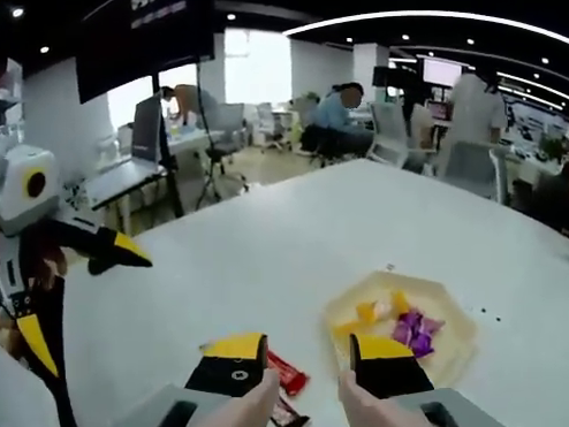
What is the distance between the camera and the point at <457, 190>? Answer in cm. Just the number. 72.4
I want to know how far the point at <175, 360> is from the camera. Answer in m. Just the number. 0.264
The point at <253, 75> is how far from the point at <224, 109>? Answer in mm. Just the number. 2528
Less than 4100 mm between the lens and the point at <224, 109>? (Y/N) Y
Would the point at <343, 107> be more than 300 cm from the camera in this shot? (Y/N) N
